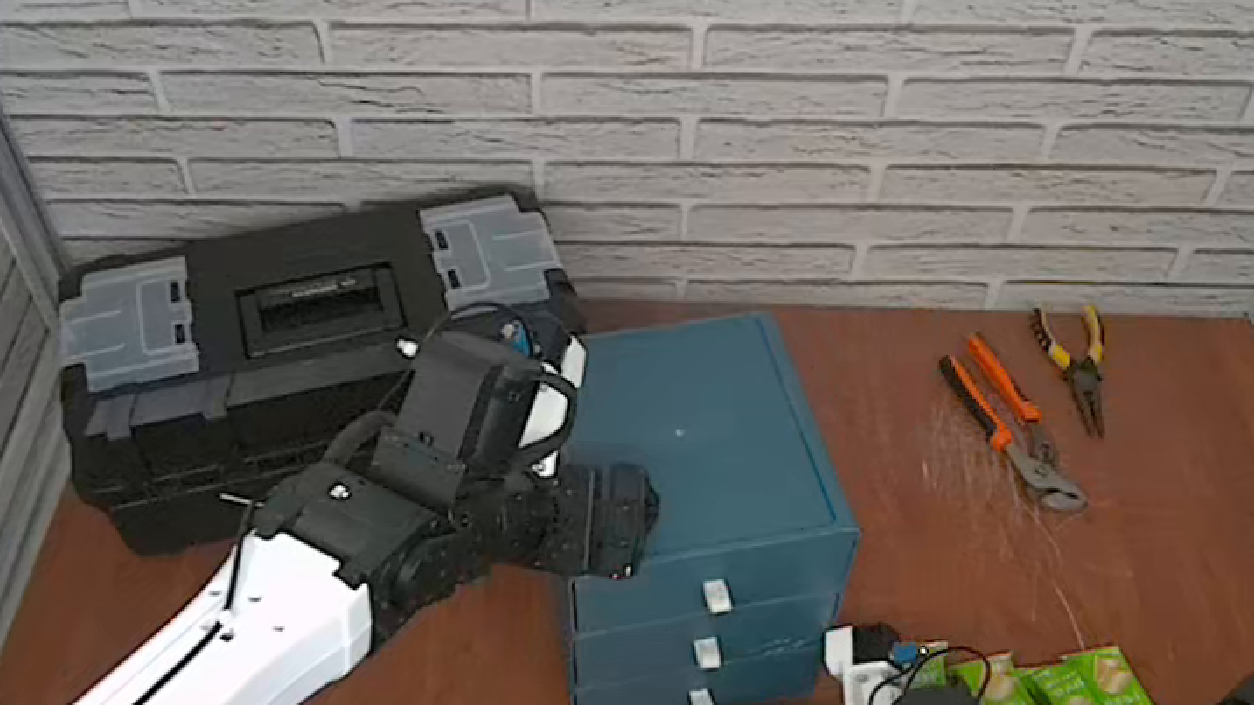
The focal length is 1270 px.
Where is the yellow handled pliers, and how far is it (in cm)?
(1086, 389), 117.0 cm
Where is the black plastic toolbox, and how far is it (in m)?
(196, 385), 0.942 m
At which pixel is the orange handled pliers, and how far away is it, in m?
(1011, 420), 1.149 m
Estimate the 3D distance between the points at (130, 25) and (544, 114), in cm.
34.6
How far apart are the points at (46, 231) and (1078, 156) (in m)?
0.944
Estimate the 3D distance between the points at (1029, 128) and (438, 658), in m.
0.683
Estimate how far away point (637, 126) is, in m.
1.114
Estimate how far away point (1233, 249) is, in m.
1.211
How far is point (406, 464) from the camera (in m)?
0.627
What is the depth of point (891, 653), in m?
0.873
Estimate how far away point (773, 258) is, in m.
1.225
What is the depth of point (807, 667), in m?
0.897
